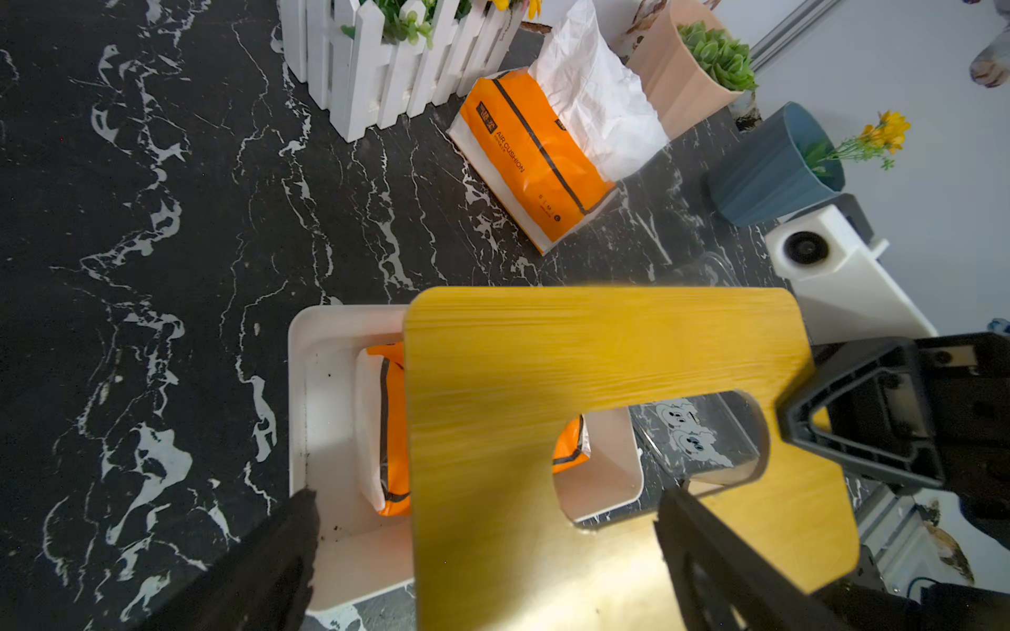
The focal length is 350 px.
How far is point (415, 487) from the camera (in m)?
0.10
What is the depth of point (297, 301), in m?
0.26
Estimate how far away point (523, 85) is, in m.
0.32
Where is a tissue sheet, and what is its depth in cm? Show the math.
Location: (594, 93)
Endpoints: (558, 115), (631, 71)
Size in the image = sqrt((631 - 558)**2 + (115 - 71)**2) = 85 px
True size ~ 7.8 cm
Depth = focal length * true size / size in the image = 350 * 7.8 / 85 = 32.1 cm
